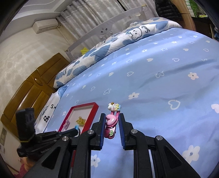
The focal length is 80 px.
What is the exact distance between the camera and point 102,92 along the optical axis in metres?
0.418

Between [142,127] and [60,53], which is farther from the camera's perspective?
[60,53]

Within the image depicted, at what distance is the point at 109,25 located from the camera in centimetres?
111.6

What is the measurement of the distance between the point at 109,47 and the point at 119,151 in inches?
36.67

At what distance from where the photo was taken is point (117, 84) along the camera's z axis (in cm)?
39.2

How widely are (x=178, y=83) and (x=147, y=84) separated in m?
0.120

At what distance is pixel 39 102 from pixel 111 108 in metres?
1.254

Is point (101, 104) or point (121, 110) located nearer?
point (121, 110)

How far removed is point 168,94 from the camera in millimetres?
213

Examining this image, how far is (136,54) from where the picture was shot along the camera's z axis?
0.516m

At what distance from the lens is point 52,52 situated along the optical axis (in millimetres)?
1350

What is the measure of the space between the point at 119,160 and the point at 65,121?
14.60 inches

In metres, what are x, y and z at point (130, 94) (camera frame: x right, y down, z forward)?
(0.071, 0.003, 0.307)

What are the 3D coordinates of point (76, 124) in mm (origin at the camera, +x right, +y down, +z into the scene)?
(-163, 146, 358)

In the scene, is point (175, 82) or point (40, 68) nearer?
point (175, 82)

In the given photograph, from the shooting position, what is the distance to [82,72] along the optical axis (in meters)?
0.980

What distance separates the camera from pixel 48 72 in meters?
1.129
